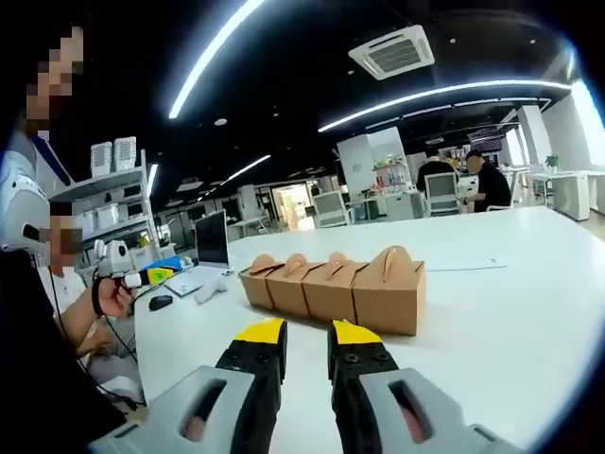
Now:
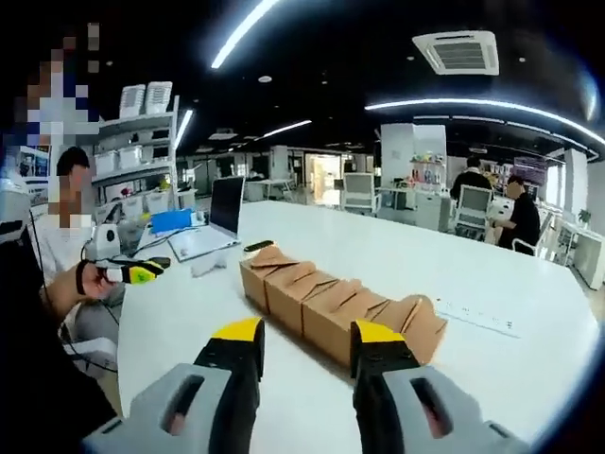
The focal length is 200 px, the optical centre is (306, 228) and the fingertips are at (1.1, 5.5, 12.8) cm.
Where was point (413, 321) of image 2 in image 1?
[392, 264]
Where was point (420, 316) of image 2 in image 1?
[396, 261]
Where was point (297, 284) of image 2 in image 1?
[293, 273]
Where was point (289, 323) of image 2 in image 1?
[296, 311]
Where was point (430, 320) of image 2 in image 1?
[406, 262]
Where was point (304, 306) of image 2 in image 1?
[304, 285]
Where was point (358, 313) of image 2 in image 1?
[348, 277]
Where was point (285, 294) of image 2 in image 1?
[285, 282]
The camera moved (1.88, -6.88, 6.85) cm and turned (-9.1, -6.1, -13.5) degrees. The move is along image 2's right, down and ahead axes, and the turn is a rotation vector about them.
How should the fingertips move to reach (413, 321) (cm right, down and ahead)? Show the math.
Same point in image 1: (392, 264)
Lens distortion: too large to triangulate
Depth: about 18.8 cm
Right of the camera: about 12.3 cm
Down from the camera: about 10.7 cm
From the fingertips = (right, down, depth) - fingertips = (12.3, 10.7, 18.8) - (1.1, 5.5, 12.8) = (11.2, 5.2, 6.0) cm
Between the fingers? no
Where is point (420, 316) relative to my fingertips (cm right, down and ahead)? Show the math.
Same point in image 1: (396, 261)
Lens distortion: too large to triangulate
Depth: about 19.0 cm
Right of the camera: about 13.3 cm
Down from the camera: about 10.3 cm
From the fingertips = (right, down, depth) - fingertips = (13.3, 10.3, 19.0) - (1.1, 5.5, 12.8) = (12.2, 4.8, 6.2) cm
Between the fingers? no
